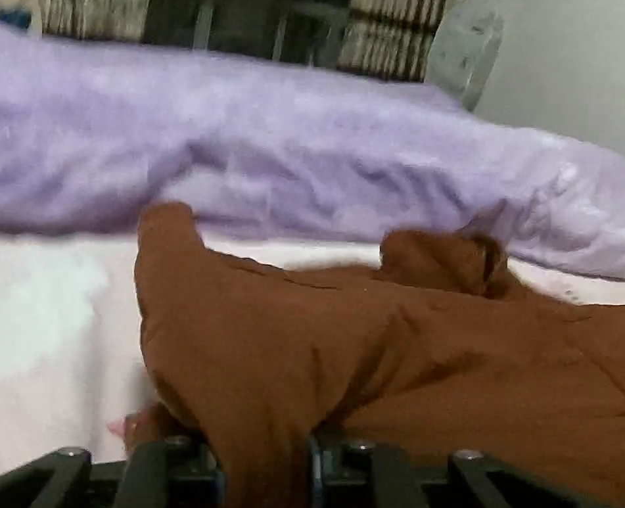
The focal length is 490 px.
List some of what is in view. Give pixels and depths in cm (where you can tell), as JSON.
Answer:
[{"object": "brown garment", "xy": [493, 386]}, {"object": "purple duvet", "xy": [131, 161], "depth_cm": 47.4}]

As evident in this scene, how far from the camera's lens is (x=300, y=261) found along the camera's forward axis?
46.7 cm

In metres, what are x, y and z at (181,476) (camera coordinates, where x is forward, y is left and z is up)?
(0.091, 0.027, -0.045)

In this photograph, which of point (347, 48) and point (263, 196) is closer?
point (263, 196)

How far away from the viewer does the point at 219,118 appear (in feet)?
2.002

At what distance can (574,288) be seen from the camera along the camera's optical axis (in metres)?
0.549

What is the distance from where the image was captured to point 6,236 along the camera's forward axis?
39.8cm

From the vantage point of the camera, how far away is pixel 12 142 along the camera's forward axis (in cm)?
44.5

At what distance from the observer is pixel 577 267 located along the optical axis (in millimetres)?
597

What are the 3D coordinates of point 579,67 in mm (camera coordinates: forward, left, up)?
(1736, -1119, 801)

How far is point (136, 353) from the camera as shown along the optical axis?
30.7cm

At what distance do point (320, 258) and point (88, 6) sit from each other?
2.074 metres

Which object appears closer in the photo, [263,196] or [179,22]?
[263,196]

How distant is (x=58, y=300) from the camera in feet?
1.090

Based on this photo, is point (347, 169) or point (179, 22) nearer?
point (347, 169)

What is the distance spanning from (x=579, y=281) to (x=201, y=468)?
1.995ft

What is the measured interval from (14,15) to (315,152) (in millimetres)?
2001

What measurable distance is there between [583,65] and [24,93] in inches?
77.64
